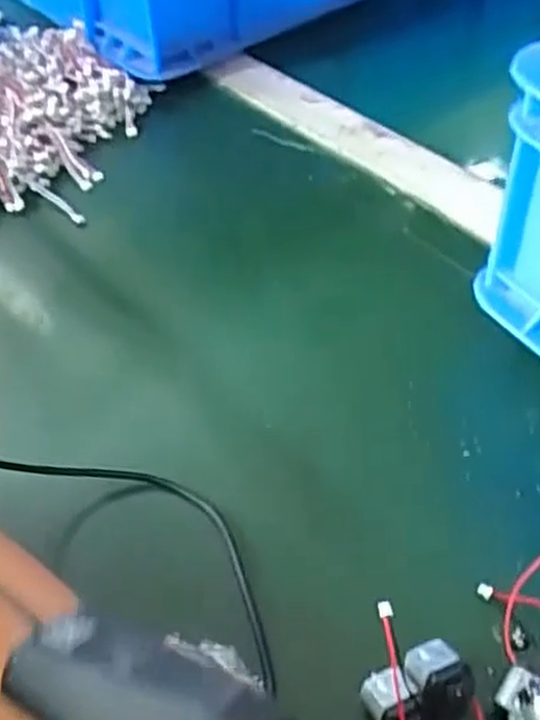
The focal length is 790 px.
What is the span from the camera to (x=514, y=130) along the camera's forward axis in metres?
0.323

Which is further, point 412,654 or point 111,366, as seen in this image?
point 111,366

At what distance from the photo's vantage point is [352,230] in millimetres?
475

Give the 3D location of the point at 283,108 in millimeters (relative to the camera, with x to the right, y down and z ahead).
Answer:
(9, -180, 581)

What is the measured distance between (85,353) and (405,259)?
0.197 m

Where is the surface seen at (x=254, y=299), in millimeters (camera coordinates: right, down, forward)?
(-9, -36, 473)

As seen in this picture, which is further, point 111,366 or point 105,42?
point 105,42

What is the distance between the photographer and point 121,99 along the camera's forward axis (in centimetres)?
55.8

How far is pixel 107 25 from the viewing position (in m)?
0.591

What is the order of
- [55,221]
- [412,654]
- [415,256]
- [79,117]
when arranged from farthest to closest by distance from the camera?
1. [79,117]
2. [55,221]
3. [415,256]
4. [412,654]

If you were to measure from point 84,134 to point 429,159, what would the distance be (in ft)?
0.780

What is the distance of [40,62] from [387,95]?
0.945 ft

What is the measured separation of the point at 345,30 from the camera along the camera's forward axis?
640mm

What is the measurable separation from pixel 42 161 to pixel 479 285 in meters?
0.299

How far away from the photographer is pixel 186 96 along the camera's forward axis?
1.892 ft

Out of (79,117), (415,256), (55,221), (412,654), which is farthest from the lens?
(79,117)

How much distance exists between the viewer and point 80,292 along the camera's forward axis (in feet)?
1.610

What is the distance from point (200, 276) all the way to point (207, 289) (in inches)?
0.40

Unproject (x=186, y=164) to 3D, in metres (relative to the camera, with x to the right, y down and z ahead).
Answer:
(-0.056, -0.130, 0.535)

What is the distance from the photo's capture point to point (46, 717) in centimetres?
18.3

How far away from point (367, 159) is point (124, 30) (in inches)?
8.41

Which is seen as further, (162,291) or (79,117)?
(79,117)

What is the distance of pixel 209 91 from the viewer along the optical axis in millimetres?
581
